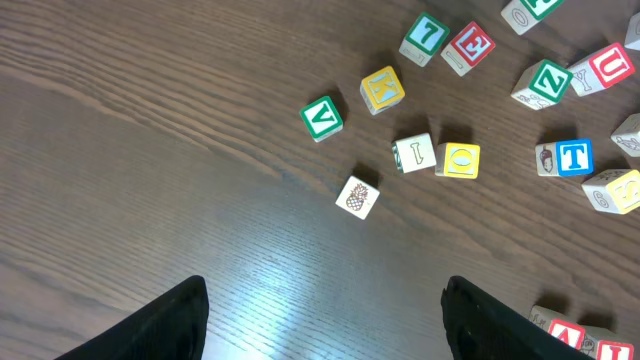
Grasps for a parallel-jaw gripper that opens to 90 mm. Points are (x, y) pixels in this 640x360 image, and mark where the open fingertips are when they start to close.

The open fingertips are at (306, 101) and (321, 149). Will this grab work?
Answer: Yes

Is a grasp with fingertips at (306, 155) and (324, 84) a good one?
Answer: Yes

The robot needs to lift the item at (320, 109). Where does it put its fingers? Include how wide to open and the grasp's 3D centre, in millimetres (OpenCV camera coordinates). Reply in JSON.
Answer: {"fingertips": [[299, 135], [346, 107]], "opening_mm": 52, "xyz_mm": [0, -56, 315]}

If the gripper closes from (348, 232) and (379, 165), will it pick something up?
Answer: Yes

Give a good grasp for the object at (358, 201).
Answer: [[333, 182], [379, 209]]

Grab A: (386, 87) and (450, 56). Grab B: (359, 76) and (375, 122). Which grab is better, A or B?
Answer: B

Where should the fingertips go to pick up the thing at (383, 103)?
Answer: [[355, 107], [404, 81]]

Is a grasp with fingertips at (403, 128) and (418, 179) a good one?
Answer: Yes

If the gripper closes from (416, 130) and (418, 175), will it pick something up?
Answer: Yes

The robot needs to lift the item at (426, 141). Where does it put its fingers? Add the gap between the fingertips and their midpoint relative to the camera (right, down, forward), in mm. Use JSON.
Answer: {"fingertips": [[398, 195], [422, 113]], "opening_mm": 81, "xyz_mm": [84, -24, 311]}

